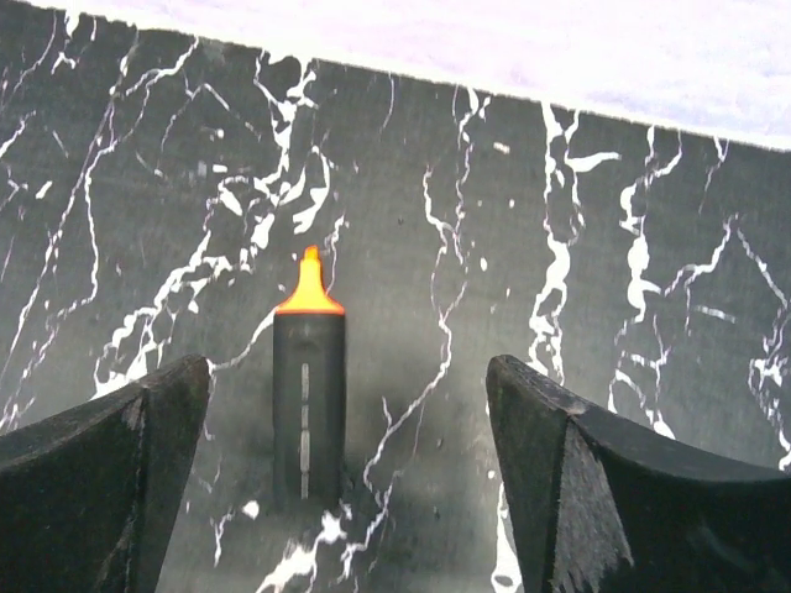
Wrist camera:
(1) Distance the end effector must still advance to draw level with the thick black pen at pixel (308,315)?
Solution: 0.045 metres
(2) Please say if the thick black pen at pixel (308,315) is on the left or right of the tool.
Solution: Left
